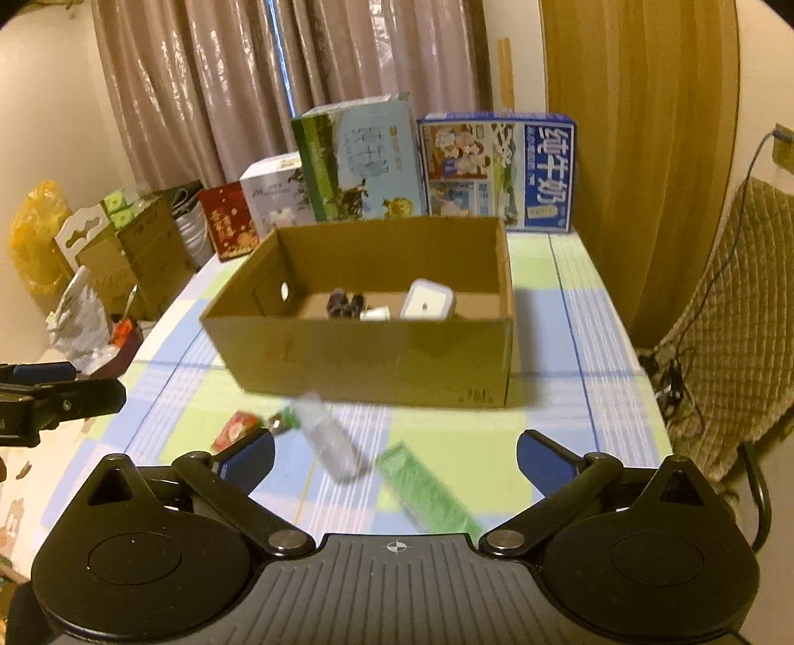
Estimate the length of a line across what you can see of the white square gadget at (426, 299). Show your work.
Actual size ≈ 7.0 cm
Edges: (404, 299), (455, 300)
Apparent size = √((455 − 404)² + (300 − 299)²) = 51 px
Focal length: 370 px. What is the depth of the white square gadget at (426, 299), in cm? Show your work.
Depth = focal length × actual size / apparent size = 370 × 7.0 / 51 = 50.8 cm
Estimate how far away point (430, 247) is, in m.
0.508
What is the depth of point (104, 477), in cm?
6.2
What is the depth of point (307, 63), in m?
1.156
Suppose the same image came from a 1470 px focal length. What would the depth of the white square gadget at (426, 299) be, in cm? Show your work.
Depth = focal length × actual size / apparent size = 1470 × 7.0 / 51 = 201.8 cm
